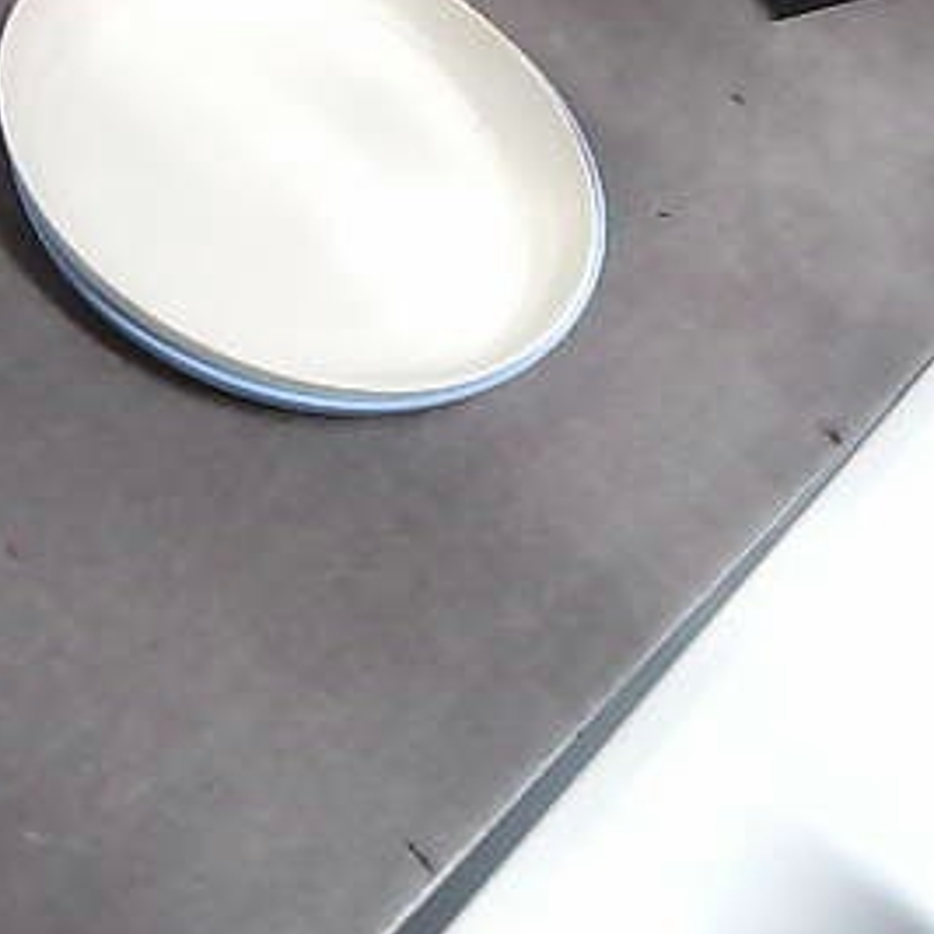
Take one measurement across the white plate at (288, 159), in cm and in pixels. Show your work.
Physical span ≈ 20.7 cm
Edges: (6, 22), (582, 310)
Span in the image = √((582 − 6)² + (310 − 22)²) = 644 px
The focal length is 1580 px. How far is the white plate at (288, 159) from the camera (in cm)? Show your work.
Distance from the camera = focal length × physical span / span in the image = 1580 × 20.7 / 644 = 50.8 cm
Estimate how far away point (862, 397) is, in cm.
58.0
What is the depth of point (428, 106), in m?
0.581
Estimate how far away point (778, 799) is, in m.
0.472
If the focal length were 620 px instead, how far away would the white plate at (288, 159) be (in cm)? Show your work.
Distance from the camera = focal length × physical span / span in the image = 620 × 20.7 / 644 = 19.9 cm
